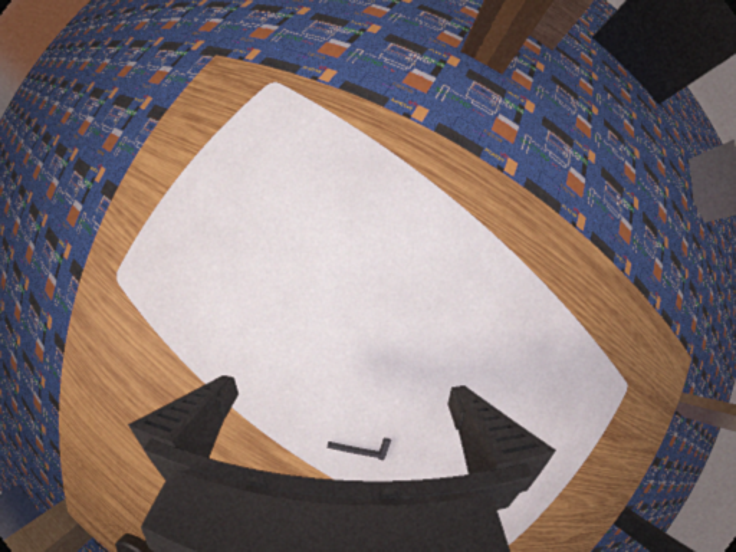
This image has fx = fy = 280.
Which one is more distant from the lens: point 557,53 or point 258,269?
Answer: Point 557,53
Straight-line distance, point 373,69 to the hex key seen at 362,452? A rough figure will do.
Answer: ~44 in
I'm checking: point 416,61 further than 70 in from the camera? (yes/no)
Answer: No
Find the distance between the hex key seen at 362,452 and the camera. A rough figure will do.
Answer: ~6 in
